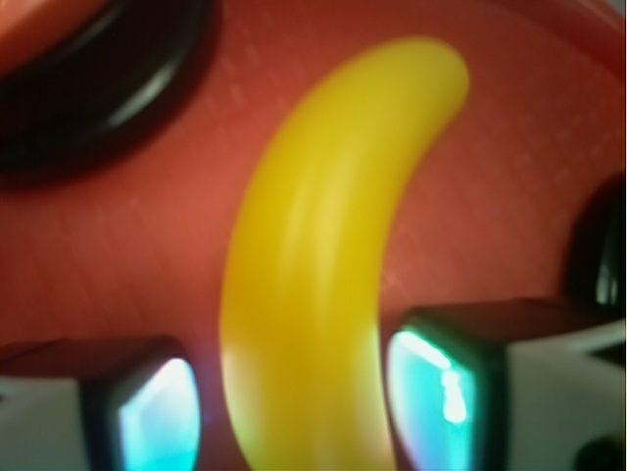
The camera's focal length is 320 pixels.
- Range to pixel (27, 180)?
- 65 mm
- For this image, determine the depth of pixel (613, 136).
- 84 mm
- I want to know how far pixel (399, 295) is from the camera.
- 69 mm
